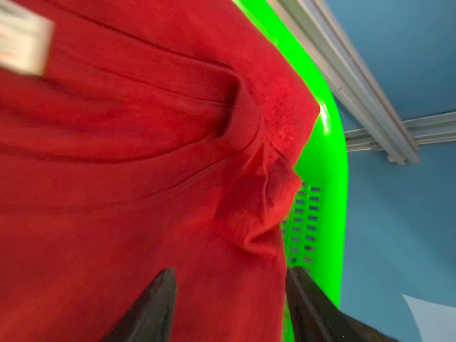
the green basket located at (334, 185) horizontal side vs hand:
right
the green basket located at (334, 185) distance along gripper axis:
0.08 metres
